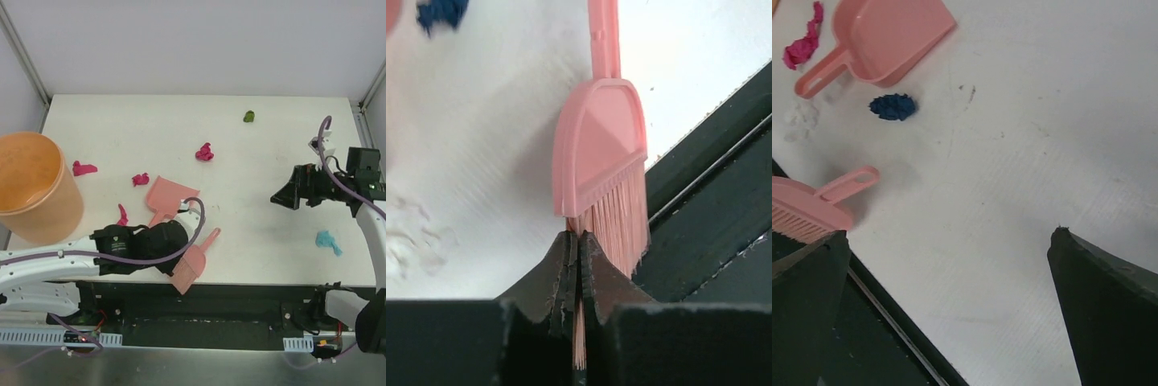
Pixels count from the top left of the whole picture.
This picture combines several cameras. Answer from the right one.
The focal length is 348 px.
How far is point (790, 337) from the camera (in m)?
0.10
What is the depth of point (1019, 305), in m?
0.31
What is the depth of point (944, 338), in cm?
34.9
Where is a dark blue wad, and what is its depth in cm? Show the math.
Pixel: (892, 106)
Opposite edges: (893, 94), (893, 120)
Apparent size = 120 - 94 = 26 px
Actual size ≈ 2.8 cm
Depth = focal length * actual size / apparent size = 348 * 2.8 / 26 = 37.5 cm
